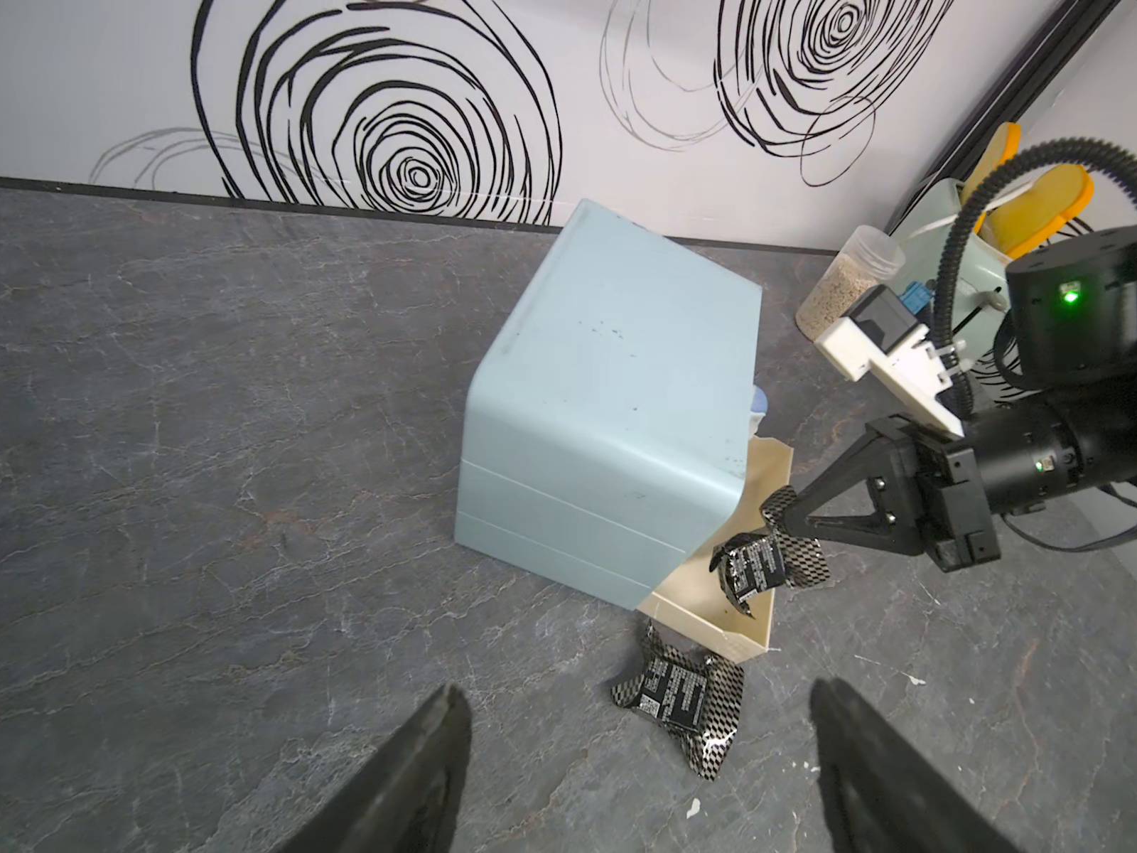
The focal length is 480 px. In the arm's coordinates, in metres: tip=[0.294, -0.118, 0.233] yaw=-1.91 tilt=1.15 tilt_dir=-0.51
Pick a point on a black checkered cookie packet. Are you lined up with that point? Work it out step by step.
Black checkered cookie packet: pixel (757, 573)
Where the gripper would land if it went straight down: (498, 777)
Error right in the image ≈ 0.132 m
Error up in the image ≈ 0.098 m
Image right, in the arm's axes = (cos(yaw), sin(yaw)) = (cos(-1.91), sin(-1.91)) = (-0.333, -0.943)
Image up, in the arm's axes = (-sin(yaw), cos(yaw)) = (0.943, -0.333)
Move = error right × image right + error up × image up = 0.132 × (-0.333, -0.943) + 0.098 × (0.943, -0.333) = (0.048, -0.157) m
Target = tip + move = (0.294, -0.118) + (0.048, -0.157) = (0.342, -0.275) m
Length of the move = √(0.048² + (-0.157)²) = 0.164 m
Lined up (within 0.02 m)? 0.164 ≥ 0.02, so no
